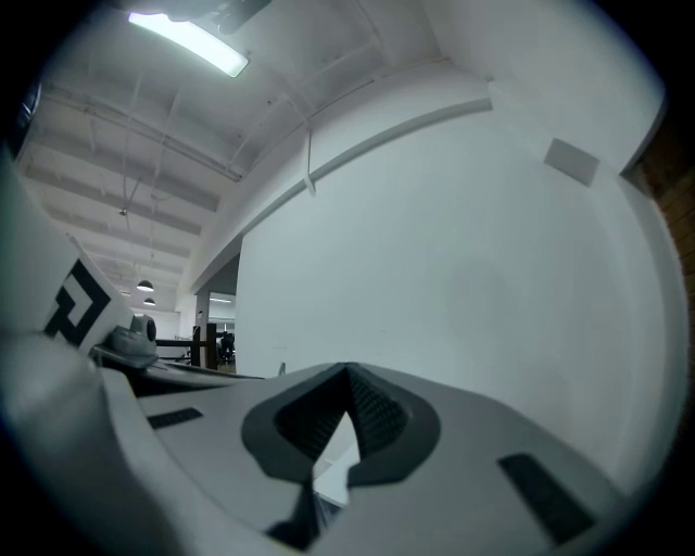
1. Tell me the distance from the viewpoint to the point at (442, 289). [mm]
Approximately 515 millimetres.
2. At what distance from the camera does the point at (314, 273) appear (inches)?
Approximately 33.4 inches.
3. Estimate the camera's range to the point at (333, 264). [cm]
Approximately 78.8 centimetres.
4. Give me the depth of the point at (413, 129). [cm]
Approximately 70.4 centimetres.
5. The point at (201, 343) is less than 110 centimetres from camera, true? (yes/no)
No.
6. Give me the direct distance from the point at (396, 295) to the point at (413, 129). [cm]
Approximately 93.0 centimetres.
